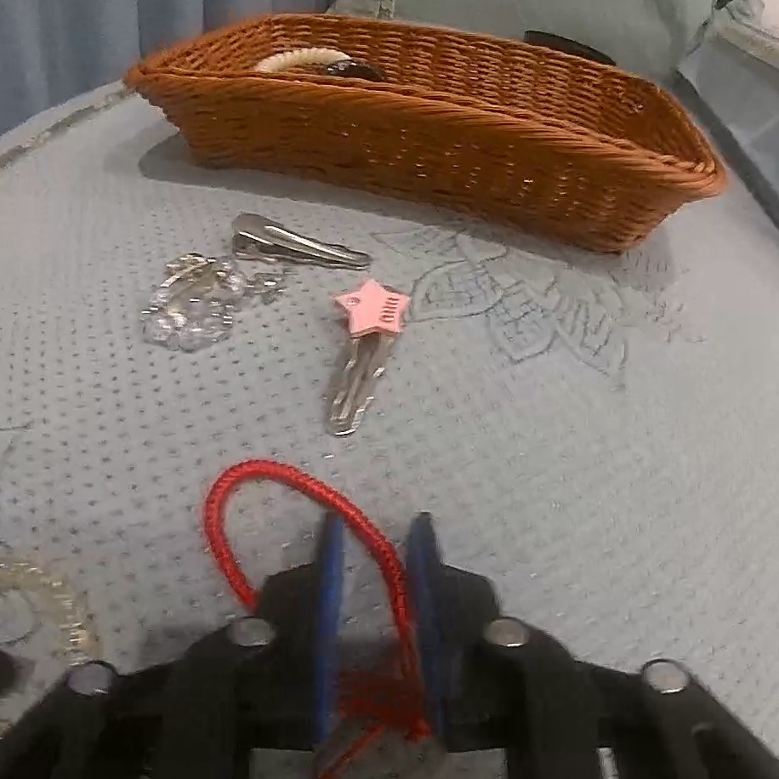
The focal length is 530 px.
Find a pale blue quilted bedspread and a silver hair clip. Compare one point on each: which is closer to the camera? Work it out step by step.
Pale blue quilted bedspread: pixel (551, 468), depth ≈ 14.5 cm
Silver hair clip: pixel (296, 248), depth ≈ 19.4 cm
Depths: 14.5 < 19.4
Closer: pale blue quilted bedspread
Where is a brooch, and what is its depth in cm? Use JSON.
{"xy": [194, 306], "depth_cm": 17.6}
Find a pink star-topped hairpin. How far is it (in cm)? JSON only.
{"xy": [368, 340], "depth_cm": 16.4}
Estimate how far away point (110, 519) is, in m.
0.124
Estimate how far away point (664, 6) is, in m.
0.707
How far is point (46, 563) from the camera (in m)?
0.113
